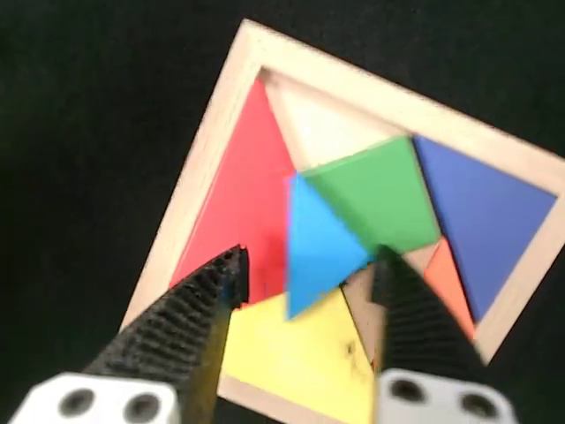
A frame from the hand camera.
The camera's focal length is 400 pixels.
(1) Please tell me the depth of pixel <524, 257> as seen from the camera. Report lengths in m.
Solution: Roughly 0.133 m
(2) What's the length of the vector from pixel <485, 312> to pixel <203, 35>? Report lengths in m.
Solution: Roughly 0.132 m
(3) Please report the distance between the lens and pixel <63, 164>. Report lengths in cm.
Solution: Roughly 14.1 cm
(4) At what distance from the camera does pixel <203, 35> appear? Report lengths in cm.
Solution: Roughly 13.2 cm
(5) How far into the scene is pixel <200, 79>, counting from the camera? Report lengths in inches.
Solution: Roughly 5.3 in
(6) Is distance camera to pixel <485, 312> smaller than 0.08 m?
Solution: No
